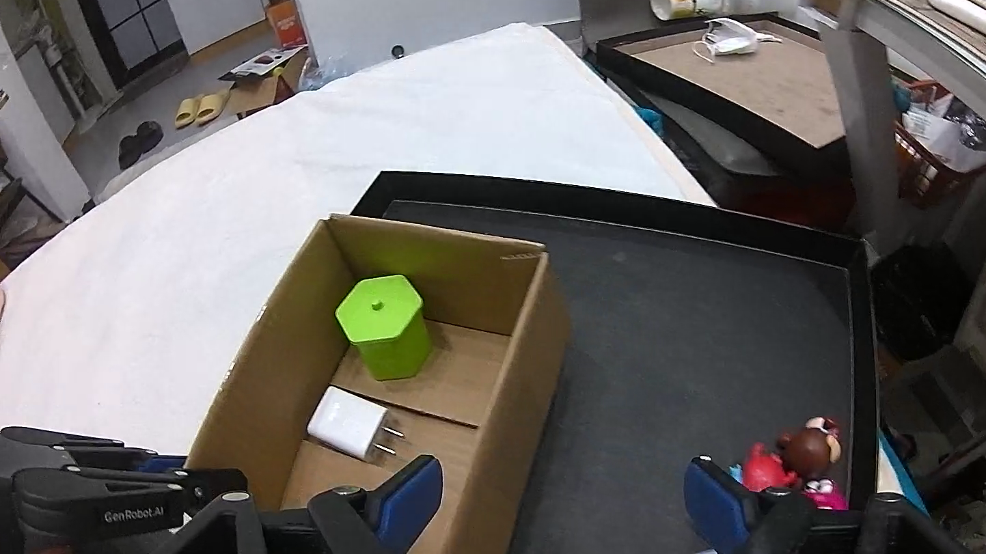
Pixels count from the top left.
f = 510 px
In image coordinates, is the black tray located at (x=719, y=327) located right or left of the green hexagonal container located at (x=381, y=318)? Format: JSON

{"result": "right"}

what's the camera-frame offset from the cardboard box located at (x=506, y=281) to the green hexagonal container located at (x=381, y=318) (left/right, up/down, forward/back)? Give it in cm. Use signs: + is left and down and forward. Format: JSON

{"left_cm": 8.1, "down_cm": 2.2, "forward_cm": 0.2}

